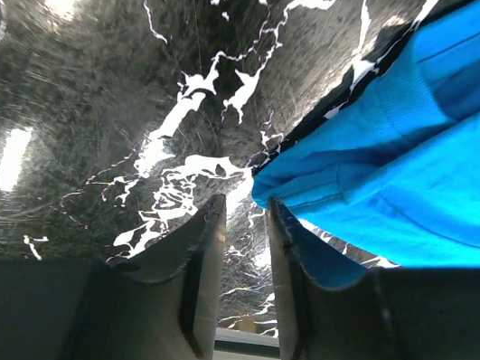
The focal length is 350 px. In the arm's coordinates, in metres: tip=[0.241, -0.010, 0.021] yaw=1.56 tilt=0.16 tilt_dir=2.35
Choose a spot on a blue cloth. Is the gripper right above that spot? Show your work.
Blue cloth: at (421, 175)
Going straight down, the gripper lands at: (243, 182)
Offset right in the image ≈ 0.073 m
Offset up in the image ≈ 0.014 m
Image right, in the arm's axes = (cos(yaw), sin(yaw)) = (cos(1.56), sin(1.56)) = (0.011, 1.000)
Image up, in the arm's axes = (-sin(yaw), cos(yaw)) = (-1.000, 0.011)
Move = offset right · image right + offset up · image up = 0.073 · (0.011, 1.000) + 0.014 · (-1.000, 0.011) = (-0.013, 0.073) m
New position = tip + move = (0.241, -0.010) + (-0.013, 0.073) = (0.228, 0.063) m
Length of the move = √((-0.013)² + 0.073²) = 0.074 m
Lined up (within 0.02 m)? 0.074 ≥ 0.02, so no
